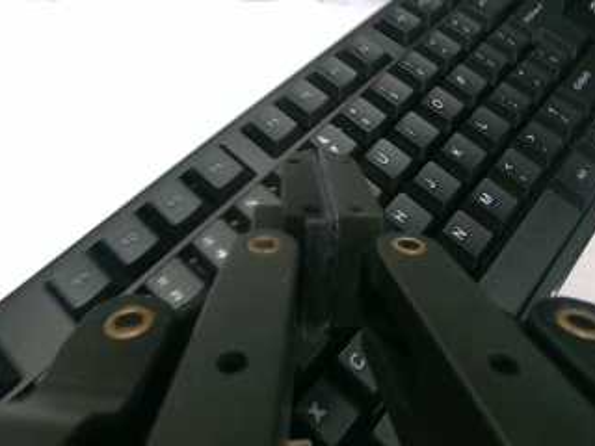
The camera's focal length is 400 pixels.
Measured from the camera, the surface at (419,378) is 63 millimeters away.
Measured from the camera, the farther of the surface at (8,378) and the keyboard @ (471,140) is the keyboard @ (471,140).
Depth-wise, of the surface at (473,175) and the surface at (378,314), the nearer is the surface at (378,314).
